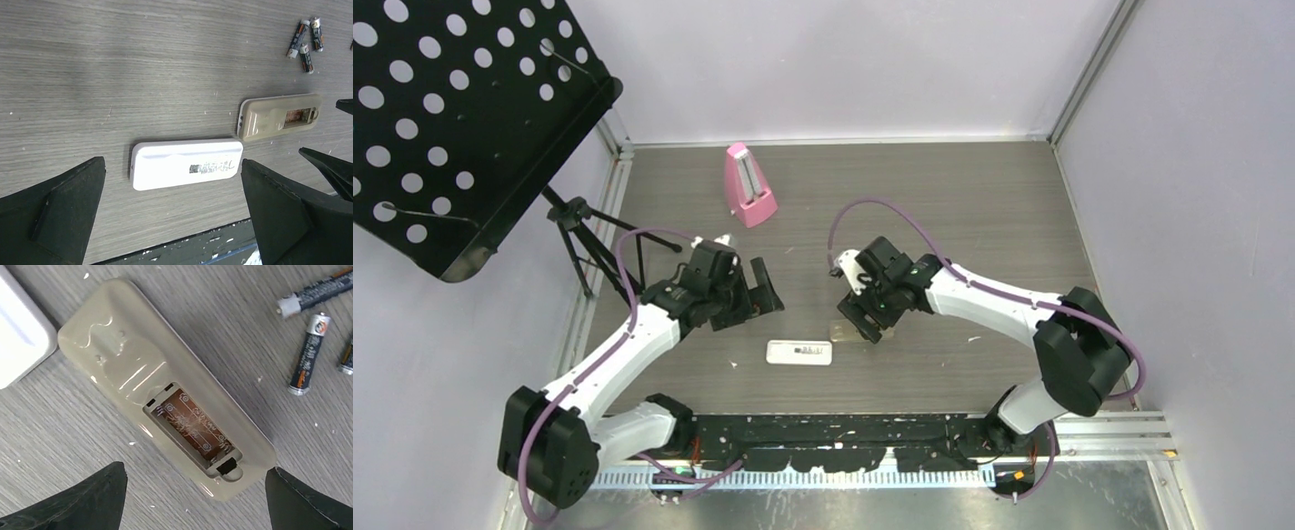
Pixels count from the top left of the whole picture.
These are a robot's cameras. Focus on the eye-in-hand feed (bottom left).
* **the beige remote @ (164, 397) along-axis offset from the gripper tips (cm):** 3
